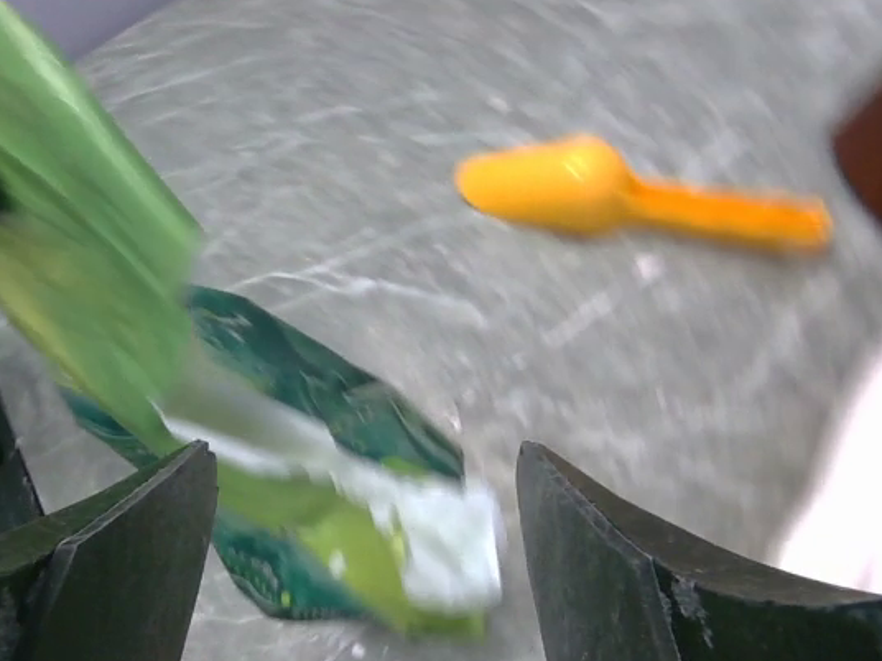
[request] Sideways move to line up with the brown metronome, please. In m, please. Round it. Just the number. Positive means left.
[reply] -0.30
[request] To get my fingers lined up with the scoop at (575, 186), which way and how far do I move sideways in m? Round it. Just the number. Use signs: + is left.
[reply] -0.12
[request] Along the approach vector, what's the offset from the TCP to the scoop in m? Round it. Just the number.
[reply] 0.28
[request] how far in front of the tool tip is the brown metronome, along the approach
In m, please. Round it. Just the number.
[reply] 0.28
